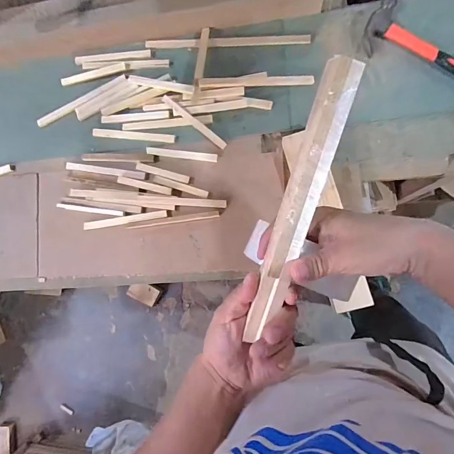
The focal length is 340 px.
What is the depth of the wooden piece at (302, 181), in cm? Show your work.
Edge pixels: (348, 56), (252, 342)
Physical size: about 28.1 cm
Size in the image = sqrt((348 - 252)^2 + (342 - 56)^2) = 302 px
Depth = focal length * physical size / size in the image = 340 * 28.1 / 302 = 31.6 cm
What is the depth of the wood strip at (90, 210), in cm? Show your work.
Edge pixels: (56, 204), (125, 213)
Physical size: about 13.5 cm
Size in the image = sqrt((125 - 56)^2 + (213 - 204)^2) = 70 px
Depth = focal length * physical size / size in the image = 340 * 13.5 / 70 = 65.6 cm
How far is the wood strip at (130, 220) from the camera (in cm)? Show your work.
Edge pixels: (83, 227), (167, 213)
Physical size: about 16.3 cm
Size in the image = sqrt((167 - 83)^2 + (227 - 213)^2) = 85 px
Depth = focal length * physical size / size in the image = 340 * 16.3 / 85 = 65.2 cm
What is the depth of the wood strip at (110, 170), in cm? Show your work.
Edge pixels: (65, 165), (145, 176)
Physical size: about 15.8 cm
Size in the image = sqrt((145 - 65)^2 + (176 - 165)^2) = 81 px
Depth = focal length * physical size / size in the image = 340 * 15.8 / 81 = 66.3 cm
